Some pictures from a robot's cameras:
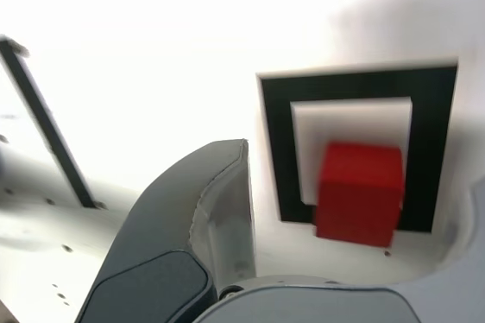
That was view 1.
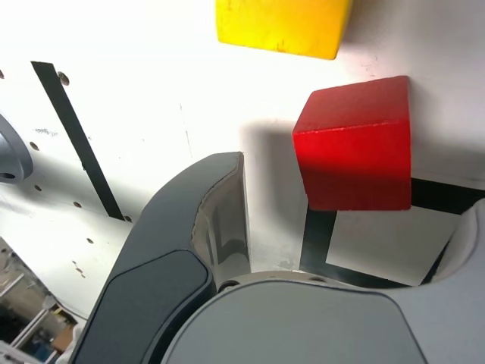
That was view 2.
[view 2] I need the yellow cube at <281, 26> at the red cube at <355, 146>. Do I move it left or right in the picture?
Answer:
right
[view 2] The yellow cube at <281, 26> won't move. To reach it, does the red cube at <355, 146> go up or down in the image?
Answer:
up
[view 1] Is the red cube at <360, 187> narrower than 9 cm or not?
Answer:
yes
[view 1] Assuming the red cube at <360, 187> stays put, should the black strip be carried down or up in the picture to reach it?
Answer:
down
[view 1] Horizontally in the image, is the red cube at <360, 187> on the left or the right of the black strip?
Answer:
right
